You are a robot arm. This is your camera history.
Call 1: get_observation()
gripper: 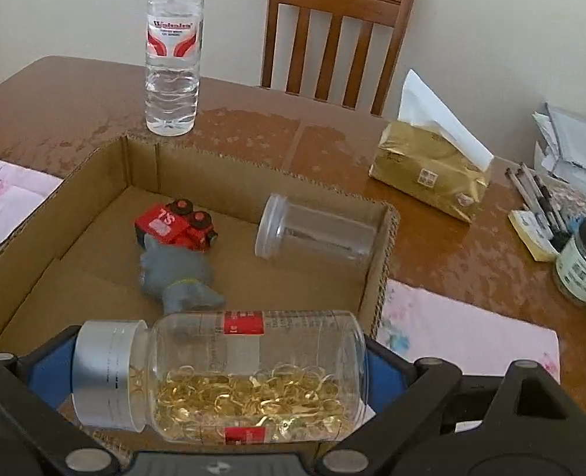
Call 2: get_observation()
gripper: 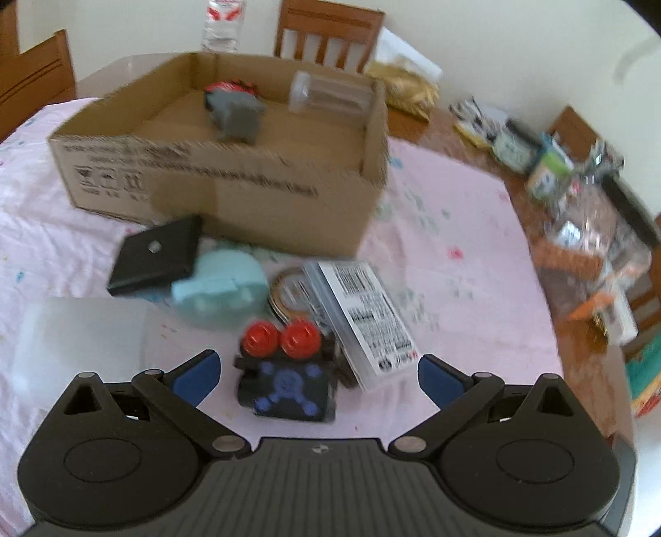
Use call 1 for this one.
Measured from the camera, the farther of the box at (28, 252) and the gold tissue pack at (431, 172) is the gold tissue pack.
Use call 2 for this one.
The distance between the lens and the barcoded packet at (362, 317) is 17.7 cm.
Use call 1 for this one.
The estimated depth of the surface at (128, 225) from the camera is 36.3 cm.
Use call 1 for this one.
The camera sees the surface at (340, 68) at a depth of 114.5 cm.
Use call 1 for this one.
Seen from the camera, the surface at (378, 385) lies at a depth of 11.6 cm.
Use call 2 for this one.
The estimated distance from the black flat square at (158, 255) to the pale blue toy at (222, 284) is 4.8 cm.
